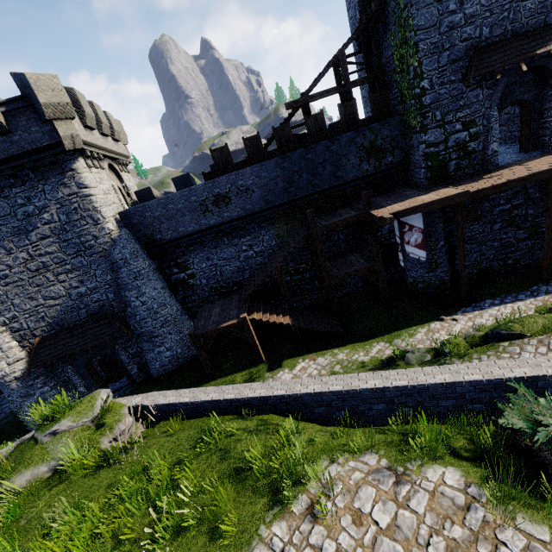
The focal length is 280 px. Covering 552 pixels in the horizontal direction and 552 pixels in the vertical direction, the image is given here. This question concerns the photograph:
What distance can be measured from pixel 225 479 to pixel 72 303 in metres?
15.7

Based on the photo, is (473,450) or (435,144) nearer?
(473,450)

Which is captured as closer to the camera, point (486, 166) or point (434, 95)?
point (434, 95)

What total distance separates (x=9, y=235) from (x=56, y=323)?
17.6 ft

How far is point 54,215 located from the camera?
14781mm

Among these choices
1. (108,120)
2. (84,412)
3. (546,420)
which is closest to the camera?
(546,420)

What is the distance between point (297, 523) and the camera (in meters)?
4.56

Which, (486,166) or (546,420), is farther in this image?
(486,166)

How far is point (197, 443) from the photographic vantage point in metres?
6.65

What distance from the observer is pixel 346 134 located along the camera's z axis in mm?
16031

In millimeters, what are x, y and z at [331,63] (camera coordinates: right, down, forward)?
(3225, -12325, 16000)

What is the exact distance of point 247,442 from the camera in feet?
20.7

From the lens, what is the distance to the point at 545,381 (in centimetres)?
566

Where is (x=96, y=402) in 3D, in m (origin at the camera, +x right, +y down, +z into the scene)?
(-5.34, 3.76, 8.20)

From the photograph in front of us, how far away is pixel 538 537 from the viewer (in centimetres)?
362

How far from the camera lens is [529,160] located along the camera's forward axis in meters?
14.1

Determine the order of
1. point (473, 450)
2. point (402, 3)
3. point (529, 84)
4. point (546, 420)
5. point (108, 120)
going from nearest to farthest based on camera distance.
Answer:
point (546, 420) < point (473, 450) < point (402, 3) < point (529, 84) < point (108, 120)

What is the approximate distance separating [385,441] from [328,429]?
1.43 metres

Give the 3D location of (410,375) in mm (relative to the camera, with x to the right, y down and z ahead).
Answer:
(3202, 2363, 6547)

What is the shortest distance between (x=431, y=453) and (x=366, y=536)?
6.35 ft

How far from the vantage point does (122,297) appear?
1683 cm

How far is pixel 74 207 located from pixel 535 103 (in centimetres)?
2486

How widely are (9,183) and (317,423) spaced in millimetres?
18153
